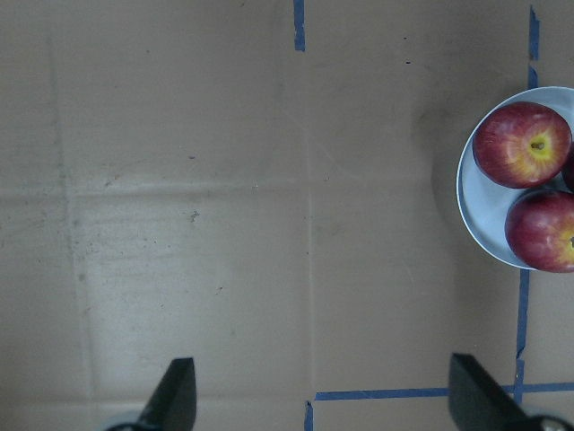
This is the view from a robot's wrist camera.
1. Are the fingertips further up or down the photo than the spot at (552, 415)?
up
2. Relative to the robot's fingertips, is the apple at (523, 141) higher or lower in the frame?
higher
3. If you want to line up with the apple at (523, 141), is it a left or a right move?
right
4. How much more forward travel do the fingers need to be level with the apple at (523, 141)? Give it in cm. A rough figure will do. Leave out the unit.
21
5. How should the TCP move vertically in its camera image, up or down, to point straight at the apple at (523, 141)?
up
